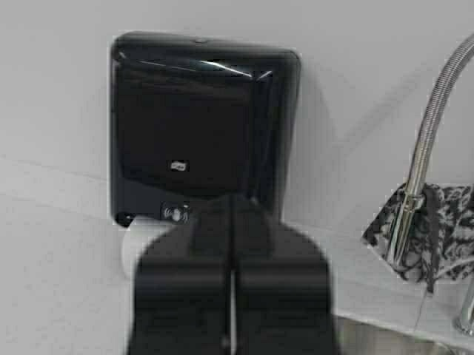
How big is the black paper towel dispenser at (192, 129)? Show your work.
Actual size ≈ 29.6 cm
Edges: (110, 128), (291, 131)
Size in the image = √((291 - 110)² + (131 - 128)²) = 181 px
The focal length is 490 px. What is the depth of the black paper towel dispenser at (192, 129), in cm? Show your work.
Depth = focal length × actual size / size in the image = 490 × 29.6 / 181 = 80.1 cm
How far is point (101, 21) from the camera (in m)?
0.91
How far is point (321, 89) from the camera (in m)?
0.84
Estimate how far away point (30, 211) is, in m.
1.09
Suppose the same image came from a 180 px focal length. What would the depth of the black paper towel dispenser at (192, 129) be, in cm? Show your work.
Depth = focal length × actual size / size in the image = 180 × 29.6 / 181 = 29.4 cm
